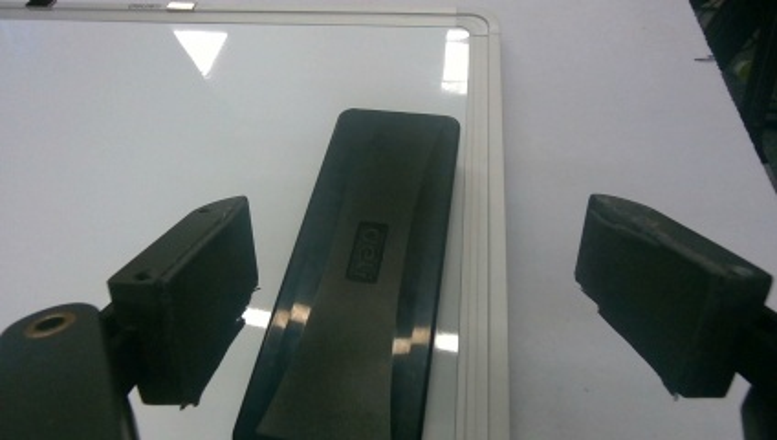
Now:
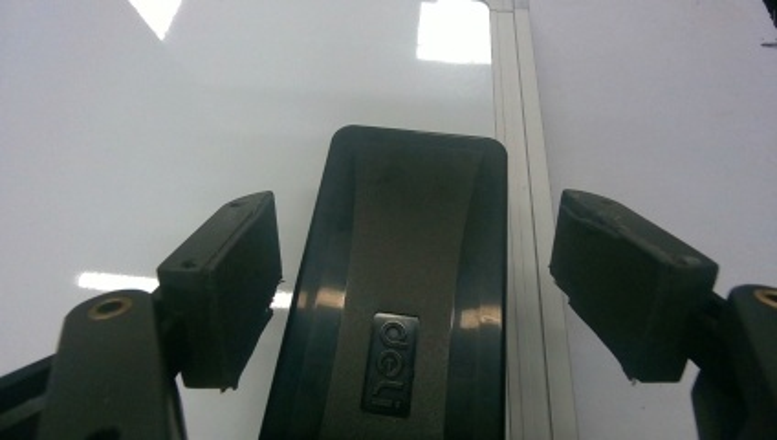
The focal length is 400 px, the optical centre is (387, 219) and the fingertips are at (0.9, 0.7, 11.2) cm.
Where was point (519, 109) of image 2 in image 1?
[486, 116]
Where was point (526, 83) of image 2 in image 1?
[493, 93]
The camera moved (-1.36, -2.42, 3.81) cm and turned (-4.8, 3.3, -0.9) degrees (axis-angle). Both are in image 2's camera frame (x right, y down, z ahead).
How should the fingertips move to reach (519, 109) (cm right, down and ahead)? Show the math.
In image 1: (486, 116)
Lens distortion: small
With the camera's turn undone = (486, 116) rotated by (4.8, -3.3, 0.9) degrees = (466, 82)
Parallax in x = 466 − 519 = -53 px
Pixels from centre = 466 − 387 = 79 px
Depth = (focal length × move right − pixels from centre × move ahead) / parallax = (400 × (-1.36) − 79 × 3.81) / (-53) = (-544 − 300.99) / (-53) = -844.99 / (-53) = 15.9 cm
Right of the camera = (x − centre x) × depth / focal length = (519 − 387) × 15.9 / 400 = 5.2 cm
Down from the camera = (y − centre y) × depth / focal length = (109 − 219) × 15.9 / 400 = -4.4 cm
From the fingertips = (right, down, depth) − fingertips = (5.2, -4.4, 15.9) − (0.9, 0.7, 11.2) = (4.3, -5.1, 4.7) cm
Between the fingers? no
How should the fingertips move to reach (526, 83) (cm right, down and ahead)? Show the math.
In image 1: (493, 93)
Lens distortion: small
With the camera's turn undone = (493, 93) rotated by (4.8, -3.3, 0.9) degrees = (474, 59)
Parallax in x = 474 − 526 = -52 px
Pixels from centre = 474 − 387 = 87 px
Depth = (focal length × move right − pixels from centre × move ahead) / parallax = (400 × (-1.36) − 87 × 3.81) / (-52) = (-544 − 331.47) / (-52) = -875.47 / (-52) = 16.8 cm
Right of the camera = (x − centre x) × depth / focal length = (526 − 387) × 16.8 / 400 = 5.8 cm
Down from the camera = (y − centre y) × depth / focal length = (83 − 219) × 16.8 / 400 = -5.7 cm
From the fingertips = (right, down, depth) − fingertips = (5.8, -5.7, 16.8) − (0.9, 0.7, 11.2) = (4.9, -6.4, 5.6) cm
Between the fingers? no
